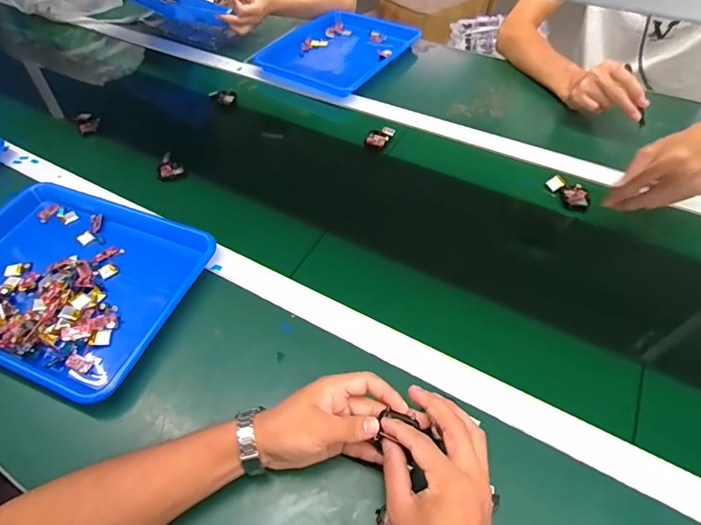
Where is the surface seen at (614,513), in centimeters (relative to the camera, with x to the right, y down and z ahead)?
(23.2, 22.3, 39.2)

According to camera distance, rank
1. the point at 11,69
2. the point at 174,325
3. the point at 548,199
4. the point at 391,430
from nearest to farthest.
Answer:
the point at 391,430 < the point at 174,325 < the point at 548,199 < the point at 11,69

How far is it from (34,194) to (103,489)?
0.47 m

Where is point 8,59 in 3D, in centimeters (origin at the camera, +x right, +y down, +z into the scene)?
(-94.4, -55.9, 107.6)

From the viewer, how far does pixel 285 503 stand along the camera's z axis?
384 millimetres

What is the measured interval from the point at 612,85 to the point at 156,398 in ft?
2.62

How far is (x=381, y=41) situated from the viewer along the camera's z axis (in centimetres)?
93.6

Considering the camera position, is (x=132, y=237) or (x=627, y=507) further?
(x=132, y=237)

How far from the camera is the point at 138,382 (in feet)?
1.44

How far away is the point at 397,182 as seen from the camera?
1.39m

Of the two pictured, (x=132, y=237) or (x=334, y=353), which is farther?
(x=132, y=237)

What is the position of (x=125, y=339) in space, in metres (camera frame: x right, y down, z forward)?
(-0.272, 0.093, 0.482)

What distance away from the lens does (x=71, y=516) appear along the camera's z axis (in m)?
0.31

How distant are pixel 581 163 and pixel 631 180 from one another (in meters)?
0.09

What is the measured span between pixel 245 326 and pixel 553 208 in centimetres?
48.9

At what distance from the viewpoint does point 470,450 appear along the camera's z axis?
0.34 meters

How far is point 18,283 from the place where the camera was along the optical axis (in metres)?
0.50

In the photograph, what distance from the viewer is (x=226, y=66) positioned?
2.840ft

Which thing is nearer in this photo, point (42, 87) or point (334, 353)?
point (334, 353)

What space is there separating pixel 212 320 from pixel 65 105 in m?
1.15

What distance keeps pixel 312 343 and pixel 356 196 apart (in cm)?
109.1

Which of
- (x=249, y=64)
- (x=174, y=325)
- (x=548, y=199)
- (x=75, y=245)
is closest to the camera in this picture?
(x=174, y=325)

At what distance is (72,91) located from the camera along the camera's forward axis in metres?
1.20
